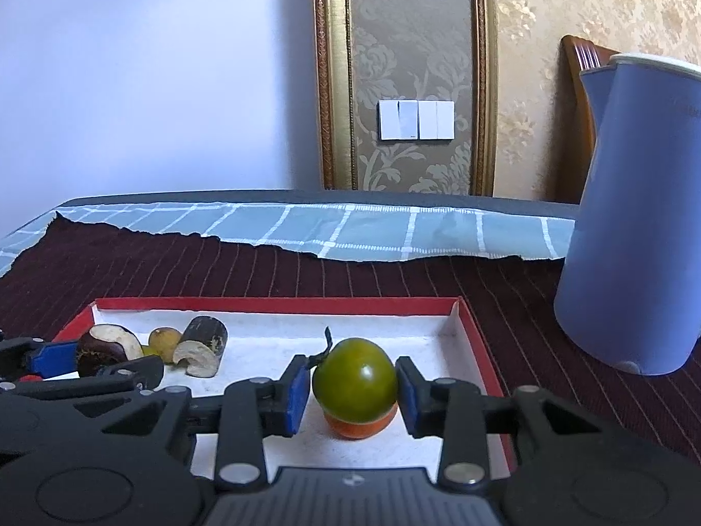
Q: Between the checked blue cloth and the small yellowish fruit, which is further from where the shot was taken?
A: the checked blue cloth
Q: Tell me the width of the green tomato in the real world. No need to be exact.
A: 3 cm
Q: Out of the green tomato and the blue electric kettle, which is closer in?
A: the green tomato
